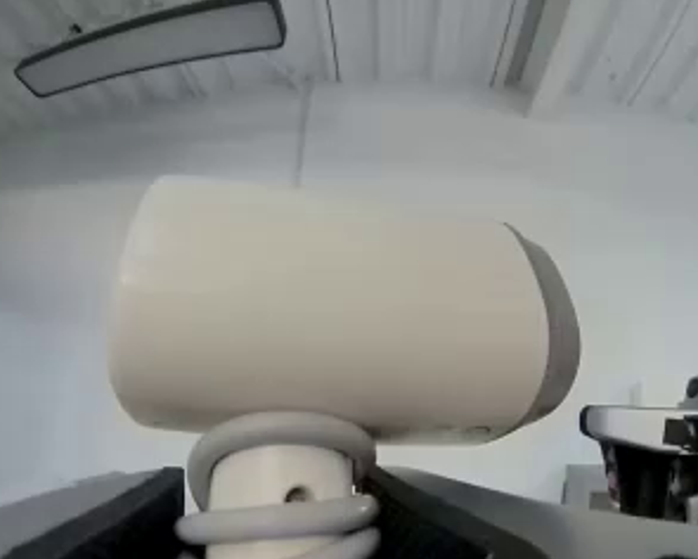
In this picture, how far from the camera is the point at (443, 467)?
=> Roughly 41.8in from the viewpoint.
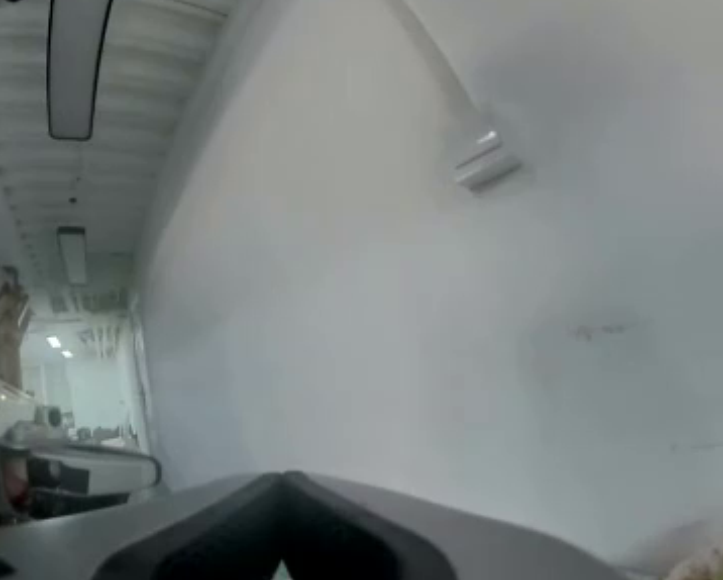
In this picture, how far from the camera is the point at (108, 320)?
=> Roughly 144.6in from the viewpoint.
